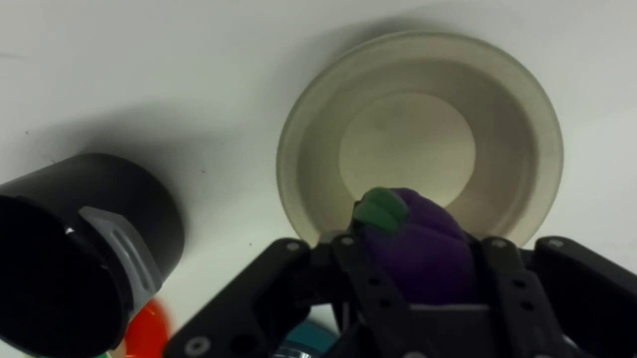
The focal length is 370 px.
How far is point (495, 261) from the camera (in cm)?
11.0
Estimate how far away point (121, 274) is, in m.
0.185
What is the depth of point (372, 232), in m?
0.135
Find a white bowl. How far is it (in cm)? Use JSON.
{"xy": [423, 116], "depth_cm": 22.5}
